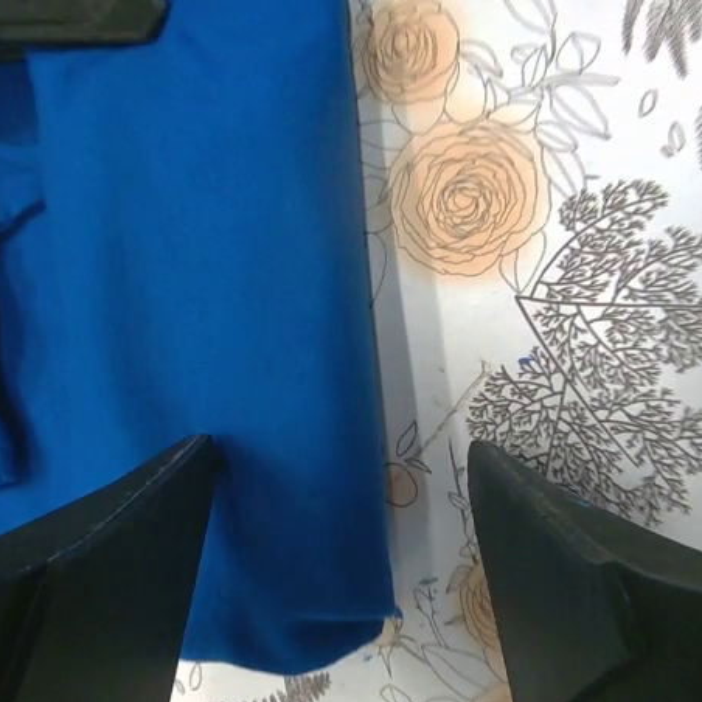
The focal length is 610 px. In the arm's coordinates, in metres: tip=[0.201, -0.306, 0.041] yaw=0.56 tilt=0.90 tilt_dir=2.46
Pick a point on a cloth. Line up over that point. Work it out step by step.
Cloth: at (193, 249)
Where the gripper would land: (340, 451)
Gap right in the picture: about -0.041 m
Gap up in the picture: about 0.051 m
Picture right, in the arm's axes = (cos(yaw), sin(yaw)) = (cos(0.56), sin(0.56)) = (0.847, 0.531)
Picture up, in the arm's axes = (-sin(yaw), cos(yaw)) = (-0.531, 0.847)
Move = gap right * picture right + gap up * picture up = -0.041 * (0.847, 0.531) + 0.051 * (-0.531, 0.847) = (-0.062, 0.021) m
Target = tip + move = (0.201, -0.306) + (-0.062, 0.021) = (0.139, -0.285) m
Distance to move = sqrt((-0.062)^2 + 0.021^2) = 0.065 m
Lined up before moving (within 0.02 m)? 0.065 >= 0.02, so no
